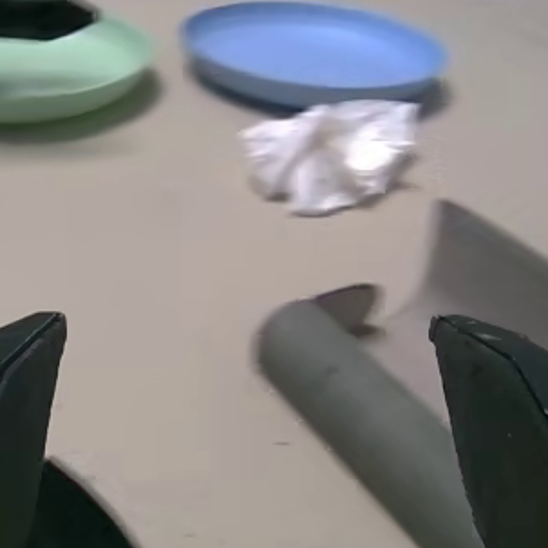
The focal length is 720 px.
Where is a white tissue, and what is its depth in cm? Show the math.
Position in the image: (333, 158)
Opposite edges: (325, 106), (350, 206)
Size in pixels = √((350 − 325)² + (206 − 106)²) = 103 px
Actual size ≈ 5.3 cm
Depth = focal length × actual size / size in pixels = 720 × 5.3 / 103 = 37.0 cm
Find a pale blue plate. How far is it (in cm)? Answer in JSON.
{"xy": [293, 55], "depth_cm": 54.0}
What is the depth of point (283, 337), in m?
0.245
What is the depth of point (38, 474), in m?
0.110
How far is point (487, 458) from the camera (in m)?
0.102
